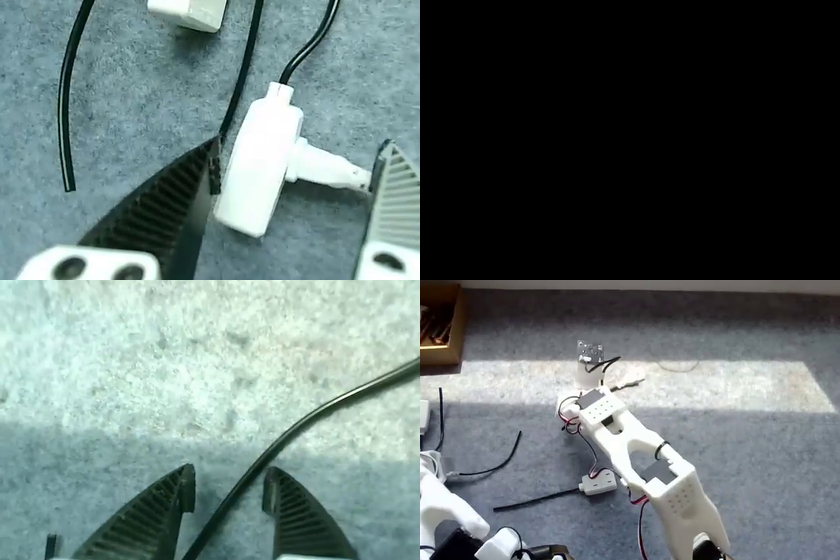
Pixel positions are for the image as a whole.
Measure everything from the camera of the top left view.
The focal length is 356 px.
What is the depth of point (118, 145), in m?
0.174
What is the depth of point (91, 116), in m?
0.178
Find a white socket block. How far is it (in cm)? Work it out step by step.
Location: (256, 169)
Edge pixels: (236, 231), (284, 86)
Apparent size = sqrt((284 - 236)^2 + (231 - 86)^2) = 153 px
True size: about 5.6 cm
Depth = focal length * true size / apparent size = 356 * 5.6 / 153 = 13.0 cm
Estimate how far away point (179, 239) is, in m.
0.086
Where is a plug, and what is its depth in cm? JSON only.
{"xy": [328, 169], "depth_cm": 12.9}
